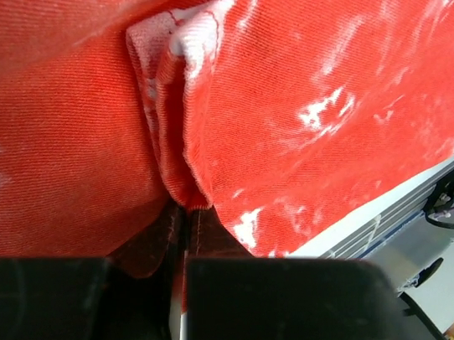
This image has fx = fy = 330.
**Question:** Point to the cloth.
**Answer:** (168, 131)

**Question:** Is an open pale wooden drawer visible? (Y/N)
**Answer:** N

